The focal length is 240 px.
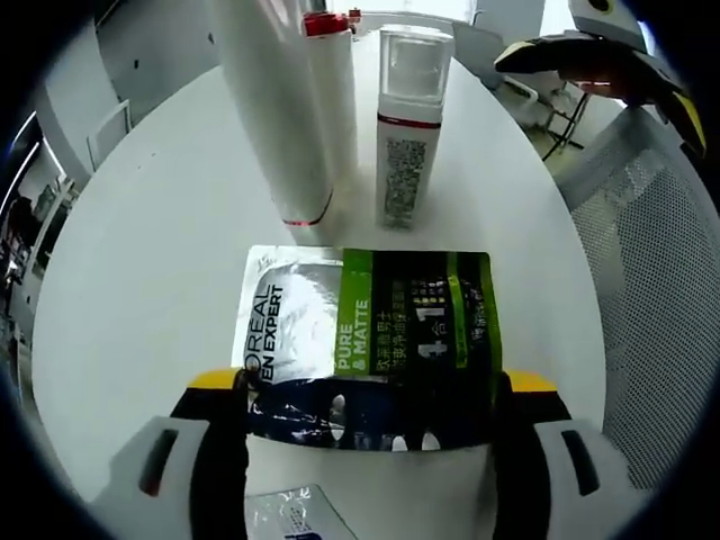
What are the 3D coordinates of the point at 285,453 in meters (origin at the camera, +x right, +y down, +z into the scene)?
(-0.044, 0.103, 0.097)

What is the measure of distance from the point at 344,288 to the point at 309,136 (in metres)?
0.084

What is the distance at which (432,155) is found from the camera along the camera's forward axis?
4.16 inches

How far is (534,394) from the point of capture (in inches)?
2.58

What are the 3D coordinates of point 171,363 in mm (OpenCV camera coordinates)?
(-137, 67, 116)

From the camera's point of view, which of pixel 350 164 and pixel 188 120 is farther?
pixel 188 120

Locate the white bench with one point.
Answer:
[146, 270]

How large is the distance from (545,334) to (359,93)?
36.3cm

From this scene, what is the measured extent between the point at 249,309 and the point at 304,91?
123mm

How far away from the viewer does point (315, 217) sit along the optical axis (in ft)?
0.414

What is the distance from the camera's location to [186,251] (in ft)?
0.517

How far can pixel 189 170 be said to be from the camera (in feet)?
0.694

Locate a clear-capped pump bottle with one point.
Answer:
[407, 124]

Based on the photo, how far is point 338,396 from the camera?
0.362 ft

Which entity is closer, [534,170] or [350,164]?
[350,164]

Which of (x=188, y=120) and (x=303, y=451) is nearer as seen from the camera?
(x=303, y=451)

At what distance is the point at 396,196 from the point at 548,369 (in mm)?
150

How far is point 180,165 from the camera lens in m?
0.220

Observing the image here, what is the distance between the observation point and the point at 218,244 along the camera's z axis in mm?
159
